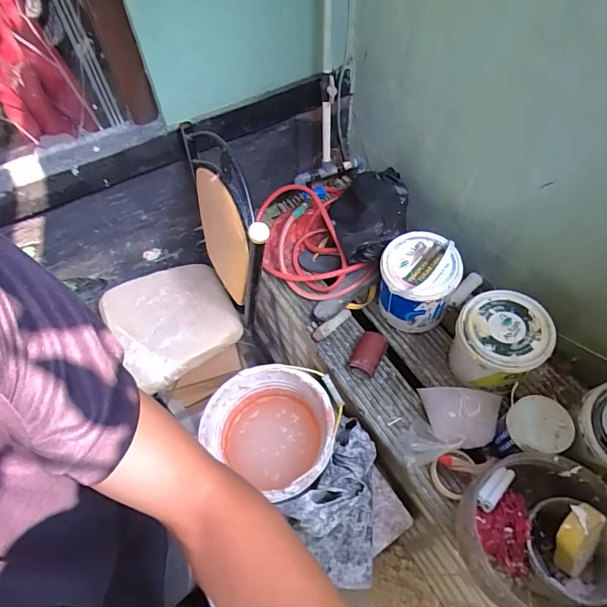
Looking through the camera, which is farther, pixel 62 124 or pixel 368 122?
pixel 368 122

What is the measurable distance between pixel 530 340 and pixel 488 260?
27.9 cm

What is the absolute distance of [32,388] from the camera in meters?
0.228

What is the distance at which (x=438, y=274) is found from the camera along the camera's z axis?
0.919 m

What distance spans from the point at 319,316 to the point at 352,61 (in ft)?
2.209

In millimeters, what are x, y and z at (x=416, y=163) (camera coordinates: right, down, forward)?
(312, -386, 1126)

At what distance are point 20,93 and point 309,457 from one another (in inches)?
39.87

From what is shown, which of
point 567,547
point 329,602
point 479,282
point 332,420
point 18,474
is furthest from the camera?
point 479,282

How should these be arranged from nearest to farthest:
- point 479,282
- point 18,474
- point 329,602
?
1. point 18,474
2. point 329,602
3. point 479,282

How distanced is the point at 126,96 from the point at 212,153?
0.770 ft

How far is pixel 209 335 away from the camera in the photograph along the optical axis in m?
1.153

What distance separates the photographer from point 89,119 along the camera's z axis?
0.916 meters

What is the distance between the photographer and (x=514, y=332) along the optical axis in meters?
0.853

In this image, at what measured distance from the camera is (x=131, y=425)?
0.882 ft

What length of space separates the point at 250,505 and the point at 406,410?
0.738 metres

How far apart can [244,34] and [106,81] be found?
0.327 m

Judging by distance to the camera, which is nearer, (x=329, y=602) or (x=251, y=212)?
(x=329, y=602)

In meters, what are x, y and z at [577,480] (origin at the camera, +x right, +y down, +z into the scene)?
(0.480, 0.309, 0.739)

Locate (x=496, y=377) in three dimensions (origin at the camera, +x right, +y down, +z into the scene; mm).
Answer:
(410, 156, 887)

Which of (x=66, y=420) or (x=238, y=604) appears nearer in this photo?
(x=66, y=420)

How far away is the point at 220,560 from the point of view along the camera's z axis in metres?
0.281

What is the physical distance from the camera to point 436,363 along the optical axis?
1.043 m

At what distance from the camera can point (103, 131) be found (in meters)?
0.935
